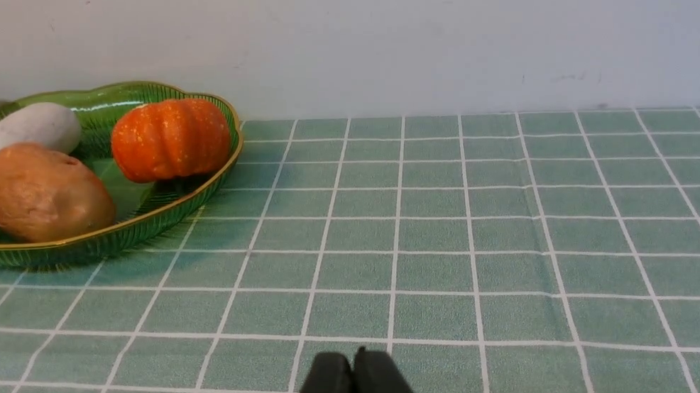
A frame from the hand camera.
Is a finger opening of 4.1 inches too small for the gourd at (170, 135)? no
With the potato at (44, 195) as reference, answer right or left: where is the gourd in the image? right
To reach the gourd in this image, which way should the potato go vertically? up
